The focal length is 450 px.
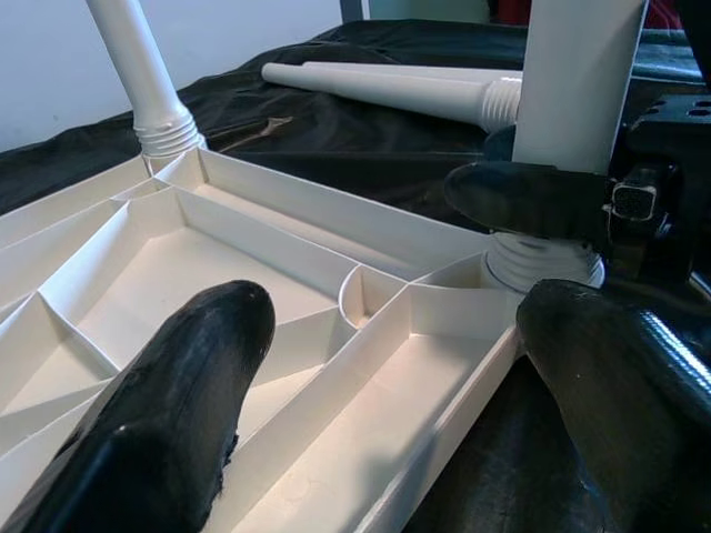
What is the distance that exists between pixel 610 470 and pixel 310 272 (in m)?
0.209

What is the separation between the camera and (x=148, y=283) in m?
0.284

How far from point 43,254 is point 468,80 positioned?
385 mm

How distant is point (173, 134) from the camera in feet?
1.228

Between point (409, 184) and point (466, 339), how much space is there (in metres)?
0.157

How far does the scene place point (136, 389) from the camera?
62mm

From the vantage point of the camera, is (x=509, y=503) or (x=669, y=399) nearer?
(x=669, y=399)

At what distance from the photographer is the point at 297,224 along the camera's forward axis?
1.071 feet

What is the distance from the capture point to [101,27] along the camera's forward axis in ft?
1.113

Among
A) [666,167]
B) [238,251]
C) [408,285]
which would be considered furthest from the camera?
[238,251]

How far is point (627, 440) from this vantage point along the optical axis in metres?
0.068

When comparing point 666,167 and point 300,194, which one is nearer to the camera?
point 666,167

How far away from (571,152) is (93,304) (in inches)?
10.65

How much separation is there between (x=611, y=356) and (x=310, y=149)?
394 millimetres

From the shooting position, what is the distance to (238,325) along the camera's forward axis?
84 mm

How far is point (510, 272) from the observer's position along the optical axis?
8.41 inches

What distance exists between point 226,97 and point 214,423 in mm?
573

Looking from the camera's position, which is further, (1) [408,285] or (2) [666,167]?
(1) [408,285]

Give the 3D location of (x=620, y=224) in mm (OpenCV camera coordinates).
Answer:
(96, -14, 164)

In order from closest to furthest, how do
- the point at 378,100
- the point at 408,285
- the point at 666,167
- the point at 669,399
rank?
the point at 669,399, the point at 666,167, the point at 408,285, the point at 378,100

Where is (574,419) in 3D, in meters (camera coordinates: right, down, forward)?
(0.040, 0.029, 0.082)

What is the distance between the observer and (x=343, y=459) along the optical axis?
18.3 cm

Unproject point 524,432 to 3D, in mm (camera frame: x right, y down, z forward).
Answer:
(72, 73, 192)
